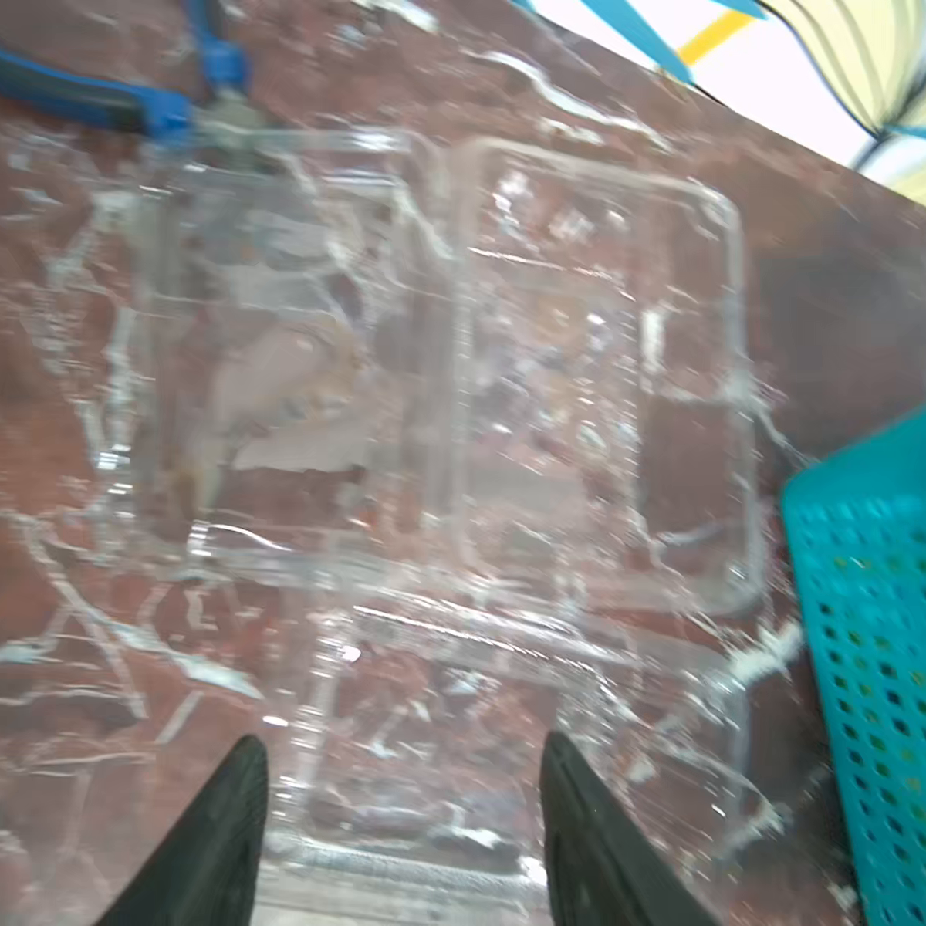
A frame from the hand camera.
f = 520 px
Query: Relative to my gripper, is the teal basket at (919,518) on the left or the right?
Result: right
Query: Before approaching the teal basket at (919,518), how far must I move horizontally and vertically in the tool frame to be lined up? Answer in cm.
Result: right 20.7 centimetres and down 2.5 centimetres
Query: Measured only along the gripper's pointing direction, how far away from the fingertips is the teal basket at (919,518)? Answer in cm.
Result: ~11.2 centimetres
